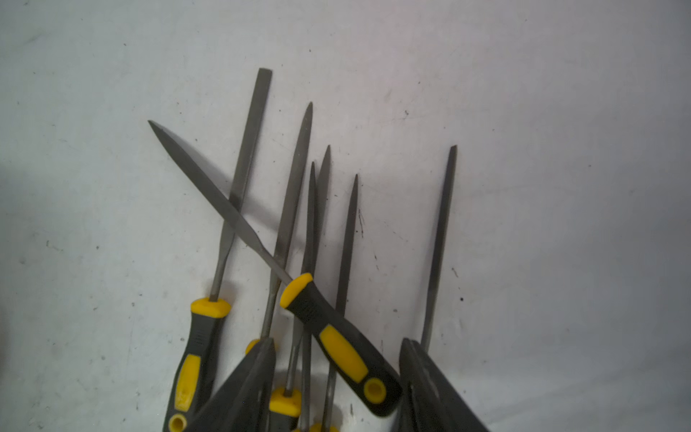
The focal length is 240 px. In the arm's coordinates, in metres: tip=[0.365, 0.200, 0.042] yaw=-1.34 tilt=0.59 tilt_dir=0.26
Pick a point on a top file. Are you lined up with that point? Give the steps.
Top file: at (320, 318)
Spot straight below the gripper: (339, 353)
Offset right in the image: about -0.007 m
Offset up in the image: about 0.013 m
Image right, in the arm's axes = (cos(yaw), sin(yaw)) = (cos(-1.34), sin(-1.34)) = (0.229, -0.973)
Image up, in the arm's axes = (-sin(yaw), cos(yaw)) = (0.973, 0.229)
Move = offset right * image right + offset up * image up = -0.007 * (0.229, -0.973) + 0.013 * (0.973, 0.229) = (0.011, 0.010) m
Goal = tip + move = (0.365, 0.200) + (0.011, 0.010) = (0.376, 0.210) m
Length of the move = sqrt(0.011^2 + 0.010^2) = 0.015 m
Lined up (within 0.02 m)? 0.015 < 0.02, so yes
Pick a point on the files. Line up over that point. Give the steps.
Files: at (348, 239)
Spot straight below the gripper: (339, 353)
Offset right in the image: about 0.004 m
Offset up in the image: about 0.043 m
Image right, in the arm's axes = (cos(yaw), sin(yaw)) = (cos(-1.34), sin(-1.34)) = (0.229, -0.973)
Image up, in the arm's axes = (-sin(yaw), cos(yaw)) = (0.973, 0.229)
Move = offset right * image right + offset up * image up = 0.004 * (0.229, -0.973) + 0.043 * (0.973, 0.229) = (0.043, 0.006) m
Goal = tip + move = (0.365, 0.200) + (0.043, 0.006) = (0.408, 0.206) m
Length of the move = sqrt(0.043^2 + 0.006^2) = 0.043 m
Lined up already (within 0.02 m)? 0.043 >= 0.02, so no
